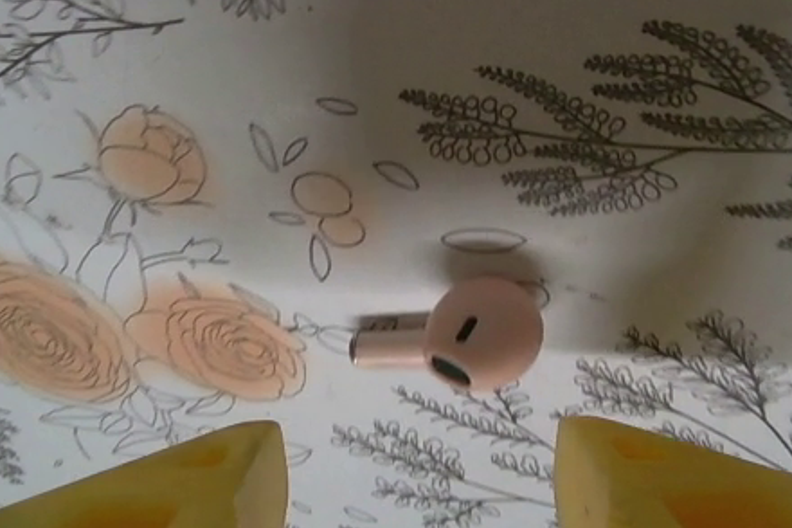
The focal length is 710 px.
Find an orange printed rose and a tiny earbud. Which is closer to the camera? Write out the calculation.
Orange printed rose: at (24, 318), depth: about 13.3 cm
Tiny earbud: at (481, 339), depth: about 9.4 cm
Compare the depths: 9.4 < 13.3
Answer: tiny earbud
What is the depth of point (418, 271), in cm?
10.2
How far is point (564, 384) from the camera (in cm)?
10.9
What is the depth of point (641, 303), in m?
0.097
